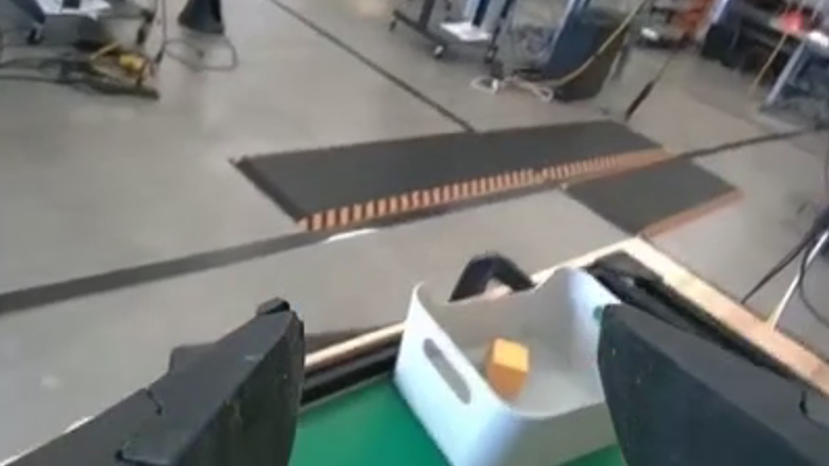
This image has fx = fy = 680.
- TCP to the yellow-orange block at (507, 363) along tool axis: 36.8 centimeters
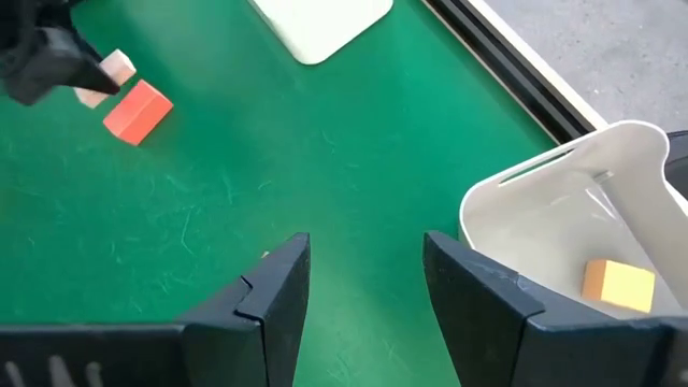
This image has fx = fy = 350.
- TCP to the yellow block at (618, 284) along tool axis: 10.9 centimeters
